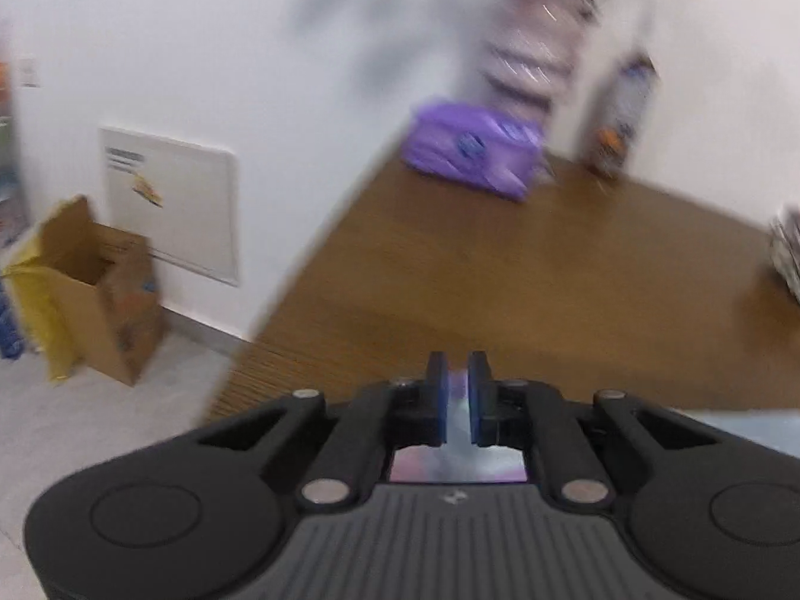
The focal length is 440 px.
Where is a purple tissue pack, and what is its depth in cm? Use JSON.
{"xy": [478, 146], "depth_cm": 43.9}
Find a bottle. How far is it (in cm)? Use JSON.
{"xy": [623, 101], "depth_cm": 55.8}
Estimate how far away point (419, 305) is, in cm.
29.6
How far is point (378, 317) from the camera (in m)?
0.277
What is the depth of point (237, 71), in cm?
67.0
